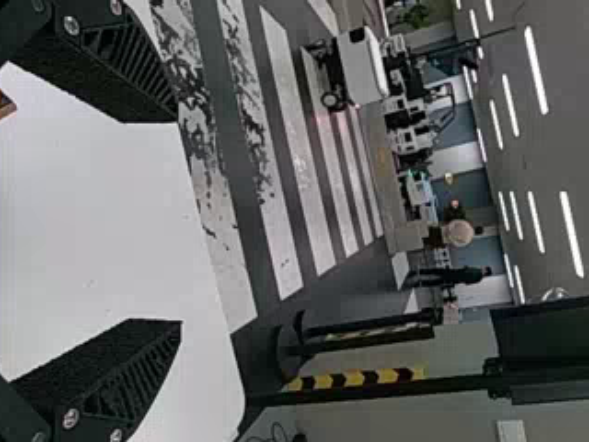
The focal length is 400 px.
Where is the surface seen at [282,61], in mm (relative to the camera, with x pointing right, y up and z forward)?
(-101, 1390, 3490)

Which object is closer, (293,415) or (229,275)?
(229,275)

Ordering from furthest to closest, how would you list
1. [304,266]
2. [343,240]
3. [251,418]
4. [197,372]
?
[343,240]
[304,266]
[251,418]
[197,372]

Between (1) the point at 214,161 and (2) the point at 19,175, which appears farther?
(1) the point at 214,161

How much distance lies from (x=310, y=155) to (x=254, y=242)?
4.977 ft

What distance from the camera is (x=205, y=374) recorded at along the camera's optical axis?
56.0cm

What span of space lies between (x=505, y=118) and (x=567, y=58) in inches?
177.44

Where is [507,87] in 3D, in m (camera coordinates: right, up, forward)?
(4.240, 2.670, 7.630)

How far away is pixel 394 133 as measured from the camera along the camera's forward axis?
8.82 metres

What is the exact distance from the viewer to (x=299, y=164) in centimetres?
335.7

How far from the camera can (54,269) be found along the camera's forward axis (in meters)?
0.40

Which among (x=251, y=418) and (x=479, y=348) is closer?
(x=251, y=418)

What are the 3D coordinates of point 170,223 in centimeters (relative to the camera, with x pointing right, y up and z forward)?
(-16.8, -0.4, 55.9)

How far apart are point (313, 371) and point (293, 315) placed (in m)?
0.38

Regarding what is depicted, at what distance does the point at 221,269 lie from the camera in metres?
2.00

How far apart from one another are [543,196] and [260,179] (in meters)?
6.05

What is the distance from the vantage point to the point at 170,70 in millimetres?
1934

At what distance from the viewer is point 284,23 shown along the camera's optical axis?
3.75m

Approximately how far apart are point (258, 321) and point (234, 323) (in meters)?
0.24

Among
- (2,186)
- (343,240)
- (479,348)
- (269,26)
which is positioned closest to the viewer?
(2,186)

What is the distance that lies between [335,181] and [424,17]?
11722mm

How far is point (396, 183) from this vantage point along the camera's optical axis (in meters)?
7.86

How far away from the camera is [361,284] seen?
4.42 meters
